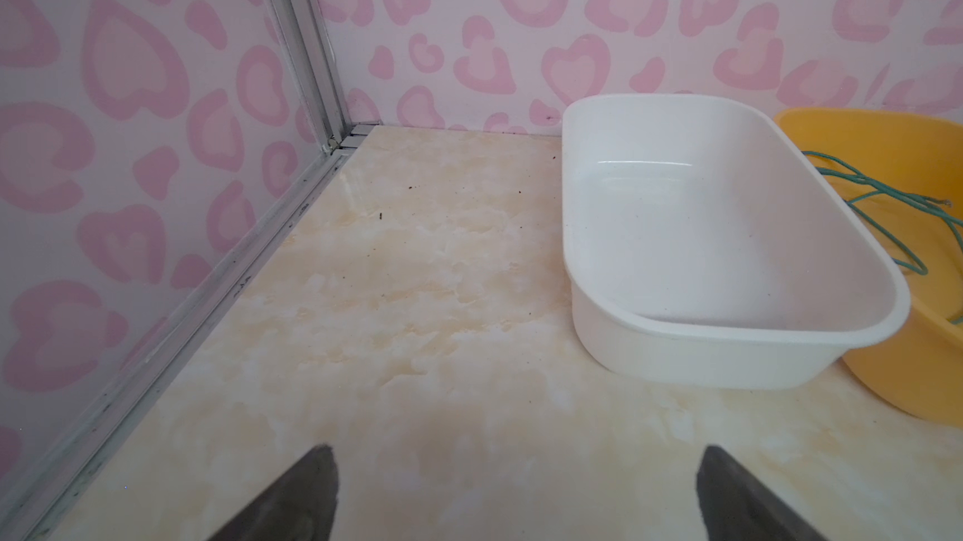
> How far is the fingertip position from the yellow tub @ <948, 381>? Answer in centimeters. Just the number.
22.0
> Teleop check — nudging the hand 10 cm forward, would it still be short of the empty white tub @ <716, 358>? Reply YES or NO.
NO
> Do you need to move left to be aligned with the empty white tub @ <716, 358>? Reply YES or NO.
NO
